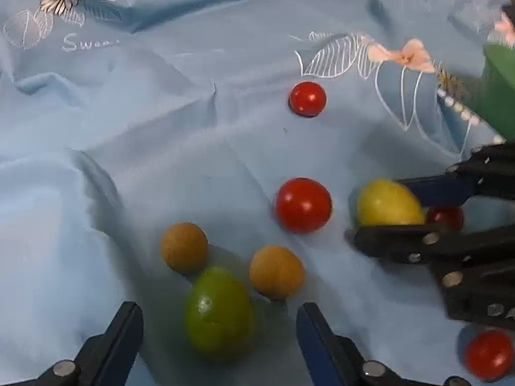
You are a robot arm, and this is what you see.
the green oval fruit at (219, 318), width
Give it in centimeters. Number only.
2.9
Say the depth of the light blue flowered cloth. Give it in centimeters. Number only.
20.1
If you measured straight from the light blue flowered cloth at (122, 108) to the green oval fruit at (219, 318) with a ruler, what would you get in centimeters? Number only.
16.3
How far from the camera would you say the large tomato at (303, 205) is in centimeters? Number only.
15.7
